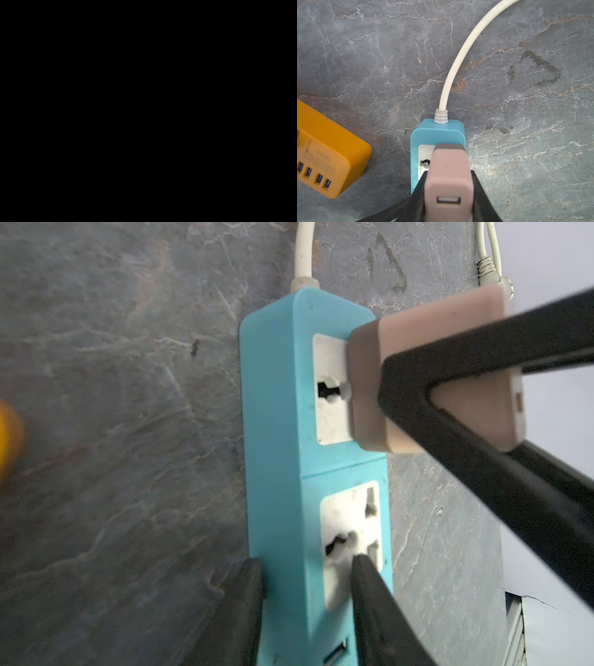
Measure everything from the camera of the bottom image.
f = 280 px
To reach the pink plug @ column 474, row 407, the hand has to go right.
